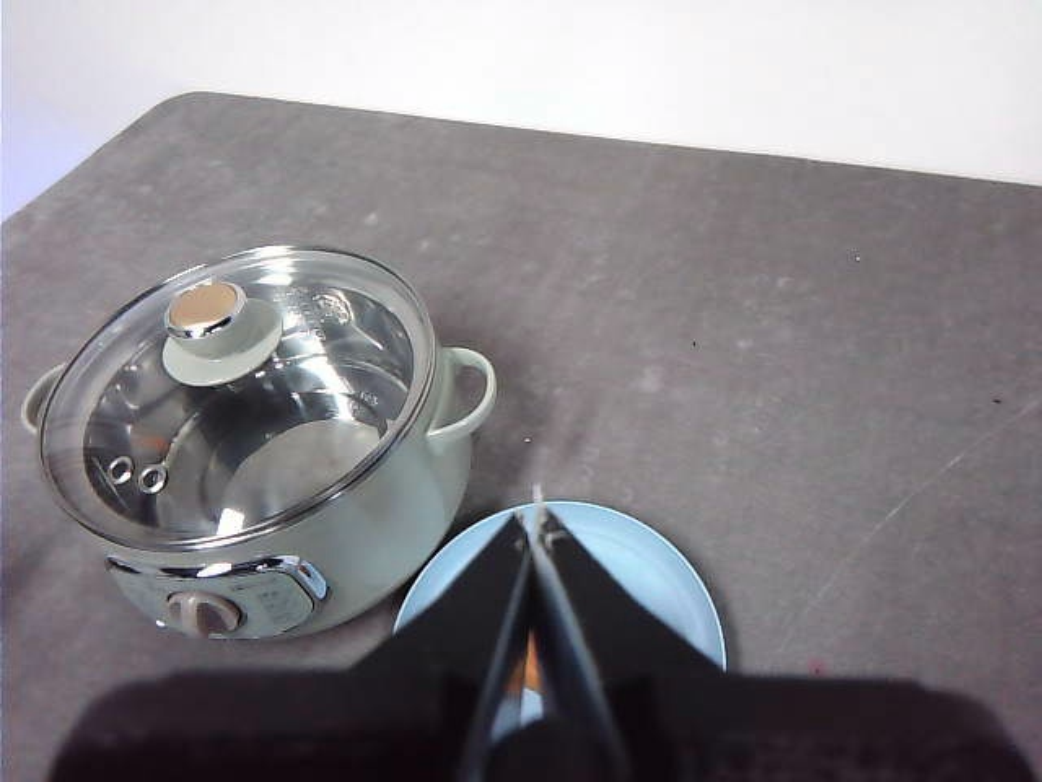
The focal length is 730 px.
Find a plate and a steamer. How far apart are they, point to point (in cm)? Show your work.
Plate: at (652, 571), depth ≈ 47.8 cm
Steamer: at (328, 540), depth ≈ 40.2 cm
Difference across the image ≈ 19.3 cm
Depth difference = 47.8 − 40.2 = 7.6 cm
Distance = √(difference across the image² + depth difference²) = √(19.3² + 7.6²) = 20.7 cm
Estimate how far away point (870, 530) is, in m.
0.490
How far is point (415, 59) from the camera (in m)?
0.864
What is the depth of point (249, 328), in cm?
43.0
